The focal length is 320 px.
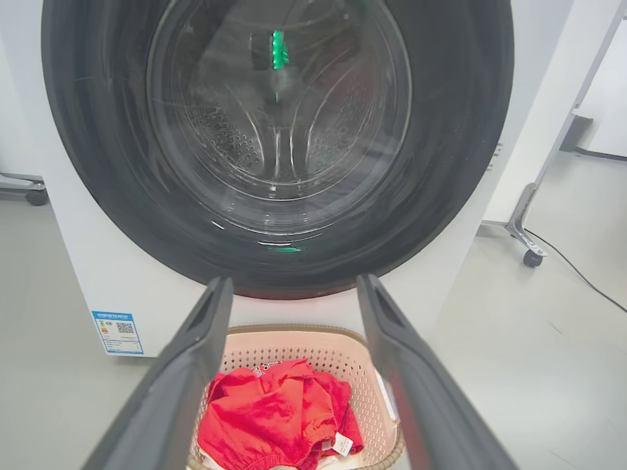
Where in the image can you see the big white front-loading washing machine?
[131, 275]

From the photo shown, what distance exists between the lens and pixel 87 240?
1.264 feet

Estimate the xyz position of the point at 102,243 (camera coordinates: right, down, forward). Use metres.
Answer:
(-0.273, 0.012, 0.391)

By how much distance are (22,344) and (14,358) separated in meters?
0.027

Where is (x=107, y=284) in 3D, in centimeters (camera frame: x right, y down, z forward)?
(-29.2, 7.1, 43.2)

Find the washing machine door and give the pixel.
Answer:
(275,130)

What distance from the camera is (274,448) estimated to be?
391 mm

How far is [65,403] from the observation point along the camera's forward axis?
0.435 m

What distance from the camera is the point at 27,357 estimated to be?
1.531 ft

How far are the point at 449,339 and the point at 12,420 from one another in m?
0.801

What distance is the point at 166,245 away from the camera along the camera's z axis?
346 mm

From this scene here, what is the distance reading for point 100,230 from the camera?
380 millimetres

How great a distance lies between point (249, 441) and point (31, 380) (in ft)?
1.157

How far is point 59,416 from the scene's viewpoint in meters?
0.419

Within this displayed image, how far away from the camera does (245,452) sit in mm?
379

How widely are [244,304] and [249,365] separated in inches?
3.66

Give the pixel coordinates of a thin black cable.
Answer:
(608, 297)
